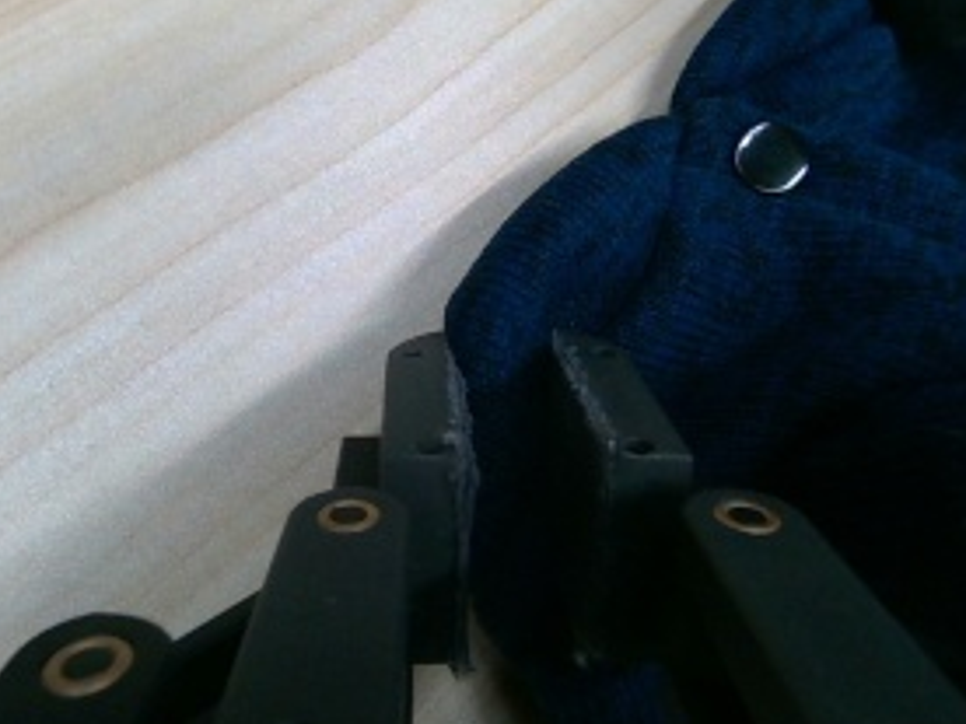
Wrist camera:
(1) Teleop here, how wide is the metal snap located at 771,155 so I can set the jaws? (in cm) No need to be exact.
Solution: 1 cm
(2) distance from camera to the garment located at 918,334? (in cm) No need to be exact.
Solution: 9 cm
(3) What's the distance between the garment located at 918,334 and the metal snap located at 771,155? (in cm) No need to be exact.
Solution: 3 cm
